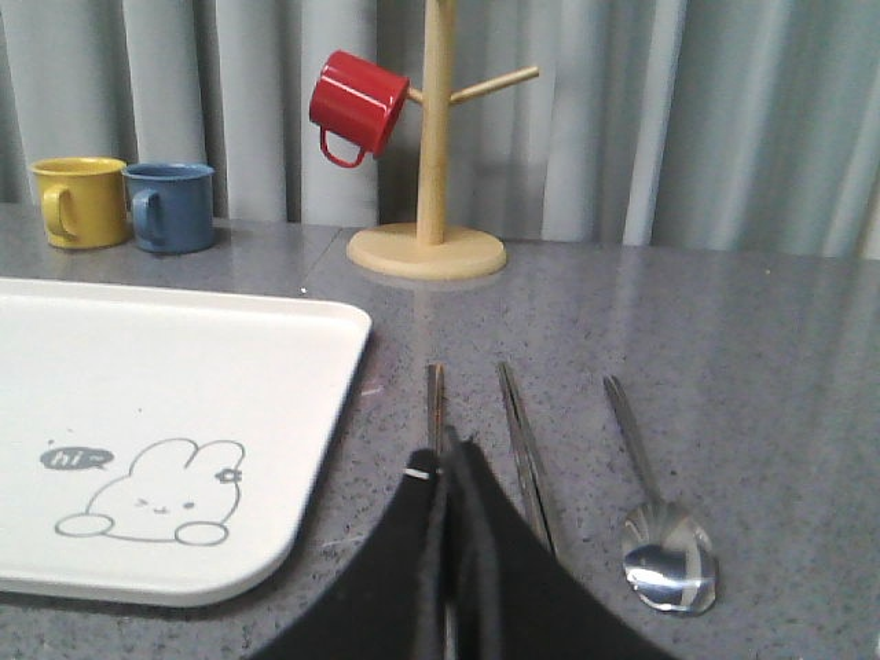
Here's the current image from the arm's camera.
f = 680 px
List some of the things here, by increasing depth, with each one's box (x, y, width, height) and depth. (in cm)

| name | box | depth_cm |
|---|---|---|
| silver spoon | [604, 375, 114, 240] | 26.8 |
| metal utensil handle | [498, 362, 64, 200] | 28.7 |
| white tray | [0, 278, 370, 328] | 32.1 |
| metal utensil handle | [604, 375, 57, 127] | 36.5 |
| metal utensil handle | [428, 363, 16, 92] | 40.9 |
| red mug | [309, 51, 101, 117] | 56.5 |
| yellow mug | [30, 157, 101, 92] | 57.4 |
| blue mug | [122, 162, 92, 92] | 57.6 |
| wooden mug rack | [346, 0, 193, 280] | 61.6 |

